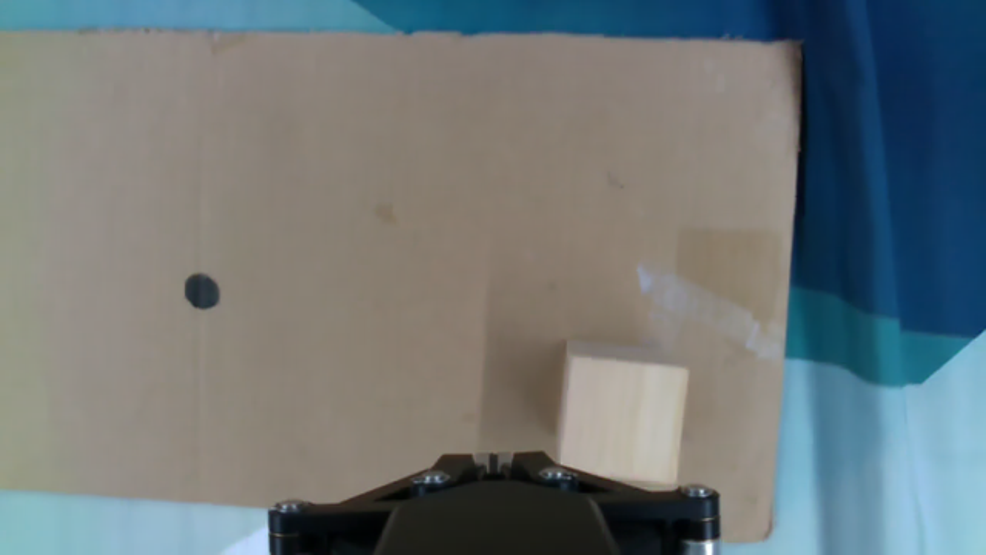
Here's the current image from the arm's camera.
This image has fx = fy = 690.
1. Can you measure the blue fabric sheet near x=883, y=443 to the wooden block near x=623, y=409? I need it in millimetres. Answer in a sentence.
Measured point to point, the blue fabric sheet near x=883, y=443 and the wooden block near x=623, y=409 are 156 millimetres apart.
